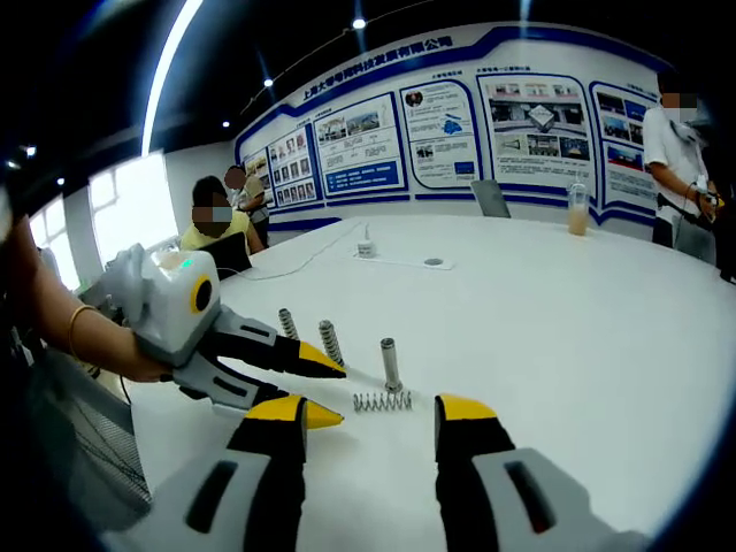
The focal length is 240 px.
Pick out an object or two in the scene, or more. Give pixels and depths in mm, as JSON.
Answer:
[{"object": "spring", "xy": [382, 400], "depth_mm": 198}, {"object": "pin", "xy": [391, 362], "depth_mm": 201}]

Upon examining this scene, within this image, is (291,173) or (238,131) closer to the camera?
(291,173)

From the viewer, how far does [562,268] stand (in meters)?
0.390

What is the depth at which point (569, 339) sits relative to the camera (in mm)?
217

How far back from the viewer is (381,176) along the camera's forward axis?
7.863 feet

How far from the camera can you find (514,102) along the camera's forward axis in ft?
4.239

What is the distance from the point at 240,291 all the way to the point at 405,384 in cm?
46.6

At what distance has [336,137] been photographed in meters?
2.465

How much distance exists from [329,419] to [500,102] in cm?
228.4

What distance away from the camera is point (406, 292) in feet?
1.307

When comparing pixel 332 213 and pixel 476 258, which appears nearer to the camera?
pixel 476 258

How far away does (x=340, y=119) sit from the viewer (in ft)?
7.562

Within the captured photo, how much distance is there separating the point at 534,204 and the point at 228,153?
5302 mm

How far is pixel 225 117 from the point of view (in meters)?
3.153

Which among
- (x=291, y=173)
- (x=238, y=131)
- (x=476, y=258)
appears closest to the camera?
(x=476, y=258)

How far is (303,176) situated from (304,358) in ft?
11.117

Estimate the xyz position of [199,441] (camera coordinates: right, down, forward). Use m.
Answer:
(-0.172, 0.157, 0.157)

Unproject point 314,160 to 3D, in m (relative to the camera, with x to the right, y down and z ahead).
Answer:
(-0.749, -1.619, 2.804)
